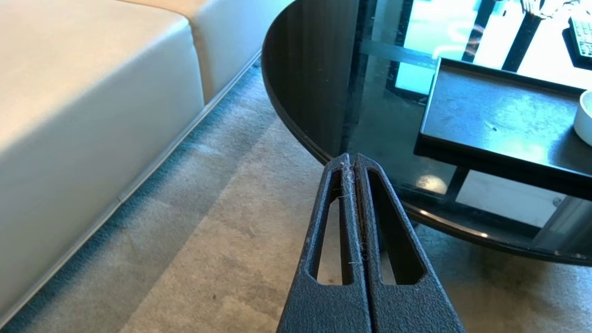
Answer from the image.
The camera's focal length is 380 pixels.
**Could you figure out which of the spot at pixel [57, 57] and the spot at pixel [336, 95] is farther away?**
spot at pixel [57, 57]

**Compare the depth of the spot at pixel [81, 87] and the spot at pixel [131, 237]; which is closer to the camera?**
spot at pixel [81, 87]

**distance from camera to the spot at pixel [587, 196]? Report lengths in millimeters.**
491

**Please report the distance between the lens and the spot at pixel [189, 71]. Report lengths in millimeters.**
1001

**Tell me the distance between the spot at pixel [131, 237] and the spot at pixel [189, 71]. Report lengths in millimeters.**
442

